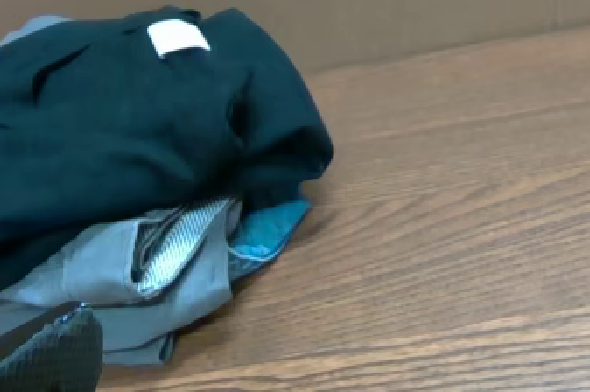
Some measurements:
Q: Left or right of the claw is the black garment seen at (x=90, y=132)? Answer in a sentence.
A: The black garment seen at (x=90, y=132) is positioned to the gripper's left.
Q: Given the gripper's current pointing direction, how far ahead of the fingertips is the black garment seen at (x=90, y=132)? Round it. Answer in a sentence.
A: For the fingertips to be even with the black garment seen at (x=90, y=132), the arm must advance 19 cm.
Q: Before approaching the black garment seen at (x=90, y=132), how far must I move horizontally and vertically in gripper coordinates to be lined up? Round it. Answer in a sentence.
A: In the gripper's own frame, pointing the fingers straight at the black garment seen at (x=90, y=132) calls for a shift of 15 cm left and 6 cm down.
